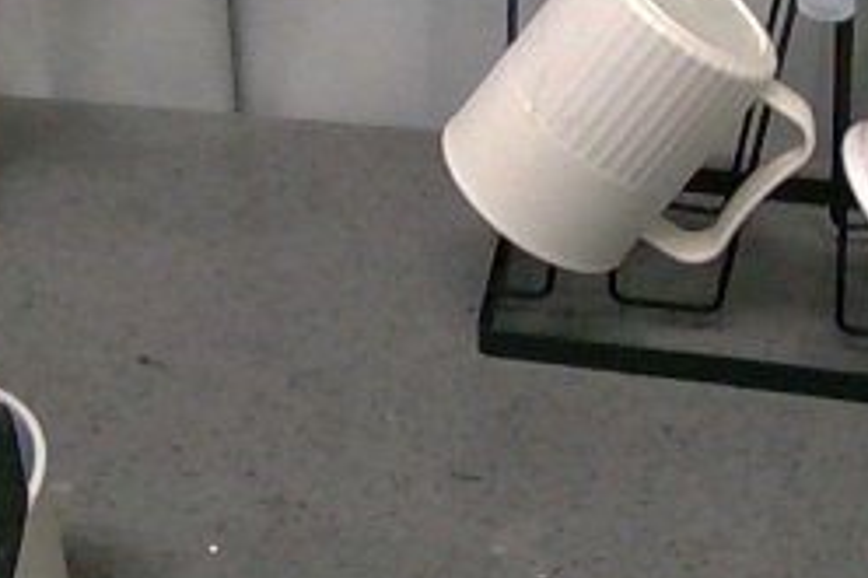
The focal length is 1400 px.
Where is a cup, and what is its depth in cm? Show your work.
Location: (642, 61)
Opposite edges: (533, 251), (741, 0)
Apparent size = √((741 - 533)² + (251 - 0)²) = 326 px
Actual size ≈ 11.3 cm
Distance = focal length · actual size / apparent size = 1400 · 11.3 / 326 = 48.5 cm
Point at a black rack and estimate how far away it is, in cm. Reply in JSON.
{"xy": [806, 306], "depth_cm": 56.0}
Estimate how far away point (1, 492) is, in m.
0.095
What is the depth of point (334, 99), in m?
0.696
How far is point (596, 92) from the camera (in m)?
0.457
